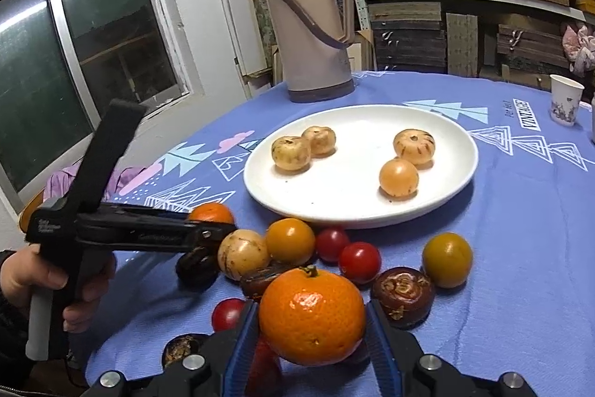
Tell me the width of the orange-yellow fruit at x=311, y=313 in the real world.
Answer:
~1.7 in
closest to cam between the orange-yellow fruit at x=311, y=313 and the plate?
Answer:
The orange-yellow fruit
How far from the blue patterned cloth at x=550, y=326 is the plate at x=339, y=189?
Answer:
~9.1 in
